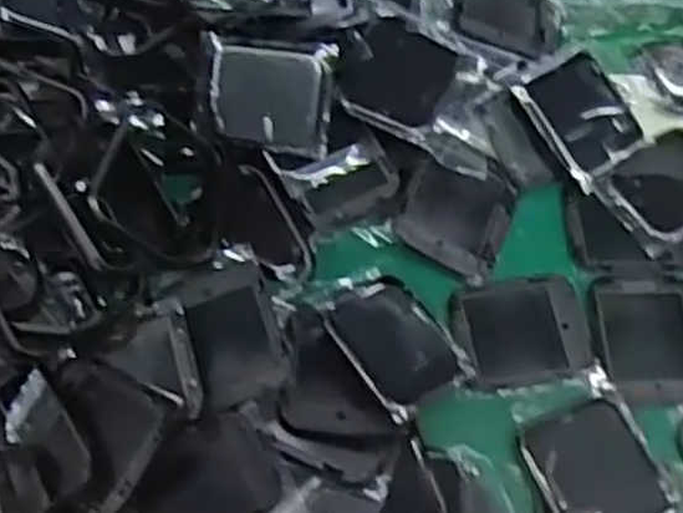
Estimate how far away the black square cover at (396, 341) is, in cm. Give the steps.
Opposite edges: (347, 288), (428, 396)
Actual size ≈ 3.9 cm
Size in pixels = √((428 - 347)² + (396 - 288)²) = 135 px
Focal length ≈ 900 px
Distance = focal length · actual size / size in pixels = 900 · 3.9 / 135 = 26.0 cm
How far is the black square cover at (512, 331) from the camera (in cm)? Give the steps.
Opposite edges: (454, 341), (585, 315)
Actual size ≈ 4.0 cm
Size in pixels = √((585 - 454)² + (341 - 315)²) = 134 px
Distance = focal length · actual size / size in pixels = 900 · 4.0 / 134 = 26.9 cm
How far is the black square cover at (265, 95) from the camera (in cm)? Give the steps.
Opposite edges: (208, 94), (332, 94)
Actual size ≈ 3.8 cm
Size in pixels = 332 - 208 = 124 px
Distance = focal length · actual size / size in pixels = 900 · 3.8 / 124 = 27.6 cm
